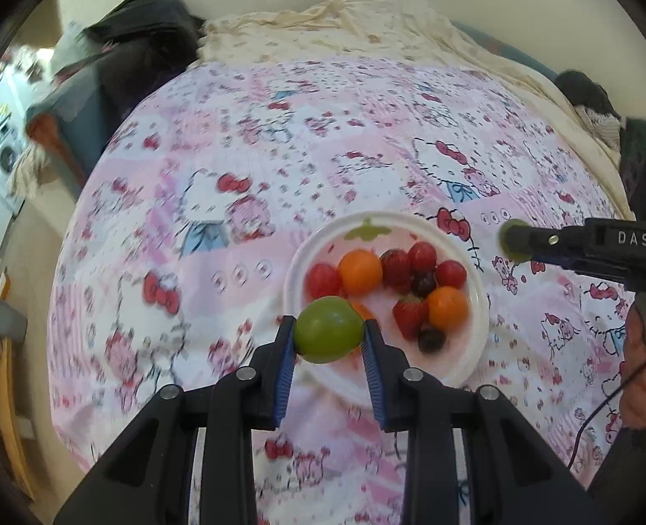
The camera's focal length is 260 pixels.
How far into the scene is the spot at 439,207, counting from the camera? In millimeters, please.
roughly 277 mm

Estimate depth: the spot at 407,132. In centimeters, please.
roughly 36.7 cm

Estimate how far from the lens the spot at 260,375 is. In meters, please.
roughly 0.080 m

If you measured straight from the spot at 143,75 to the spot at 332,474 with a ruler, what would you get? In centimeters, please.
roughly 92.9 cm

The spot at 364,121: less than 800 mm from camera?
yes

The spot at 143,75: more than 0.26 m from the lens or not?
yes

